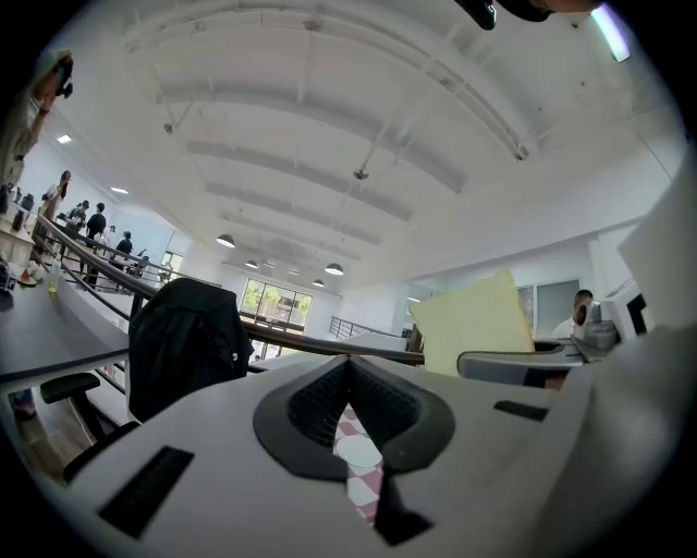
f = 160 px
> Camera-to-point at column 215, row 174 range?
2.98 m
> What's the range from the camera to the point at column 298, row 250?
5.77 m
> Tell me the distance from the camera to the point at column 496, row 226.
1.69 m
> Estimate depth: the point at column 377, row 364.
0.09 m
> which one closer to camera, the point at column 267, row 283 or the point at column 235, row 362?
The point at column 235, row 362
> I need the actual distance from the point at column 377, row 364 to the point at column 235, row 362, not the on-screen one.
0.57 m
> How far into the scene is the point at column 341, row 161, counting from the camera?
2.58 m
